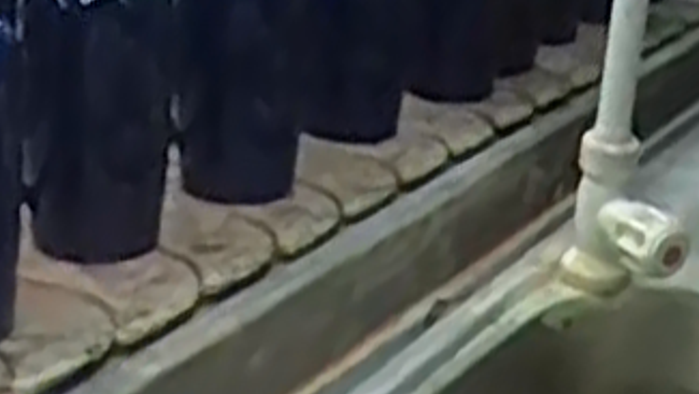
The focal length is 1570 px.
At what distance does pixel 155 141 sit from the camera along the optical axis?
0.98 meters

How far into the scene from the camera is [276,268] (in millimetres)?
946

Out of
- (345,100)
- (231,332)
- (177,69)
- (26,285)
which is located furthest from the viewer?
(345,100)

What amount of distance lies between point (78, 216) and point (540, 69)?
1.796 feet

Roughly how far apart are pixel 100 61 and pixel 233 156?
15.8 centimetres

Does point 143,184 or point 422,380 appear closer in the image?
point 422,380

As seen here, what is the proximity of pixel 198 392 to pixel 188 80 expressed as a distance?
11.63 inches

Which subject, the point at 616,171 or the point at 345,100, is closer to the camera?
the point at 616,171

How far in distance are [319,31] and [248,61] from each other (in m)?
0.10

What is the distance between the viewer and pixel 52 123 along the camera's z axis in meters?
0.93

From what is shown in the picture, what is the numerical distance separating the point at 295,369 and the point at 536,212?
33.2 centimetres

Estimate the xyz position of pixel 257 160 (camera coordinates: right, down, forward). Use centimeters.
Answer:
(-6.2, -2.5, 106.2)

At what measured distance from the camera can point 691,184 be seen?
116.6cm

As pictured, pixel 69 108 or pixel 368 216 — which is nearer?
pixel 69 108

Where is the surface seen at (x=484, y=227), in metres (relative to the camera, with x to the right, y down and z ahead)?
(0.095, 0.021, 1.094)

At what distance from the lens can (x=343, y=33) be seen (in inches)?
45.64

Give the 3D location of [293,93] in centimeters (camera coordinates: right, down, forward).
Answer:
(-3.9, -7.3, 112.0)

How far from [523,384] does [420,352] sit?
0.12m

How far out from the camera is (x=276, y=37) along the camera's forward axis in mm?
1083

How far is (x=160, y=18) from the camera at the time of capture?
978 millimetres

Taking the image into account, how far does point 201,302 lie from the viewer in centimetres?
87.7

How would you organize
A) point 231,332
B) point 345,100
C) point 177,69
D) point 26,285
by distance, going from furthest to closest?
point 345,100, point 177,69, point 26,285, point 231,332

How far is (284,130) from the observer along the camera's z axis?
1.10m
